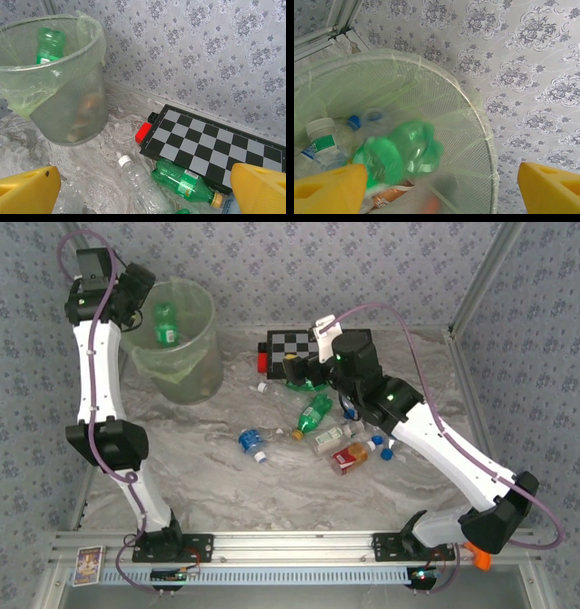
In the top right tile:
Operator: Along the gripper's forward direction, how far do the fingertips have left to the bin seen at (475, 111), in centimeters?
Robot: approximately 14 centimeters
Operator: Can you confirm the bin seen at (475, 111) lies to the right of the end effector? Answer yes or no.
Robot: yes
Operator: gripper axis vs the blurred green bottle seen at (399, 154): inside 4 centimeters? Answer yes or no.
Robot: no
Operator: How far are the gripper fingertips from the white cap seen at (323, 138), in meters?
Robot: approximately 0.23 meters
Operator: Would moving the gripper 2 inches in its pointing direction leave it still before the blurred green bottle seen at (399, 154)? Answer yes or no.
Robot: yes
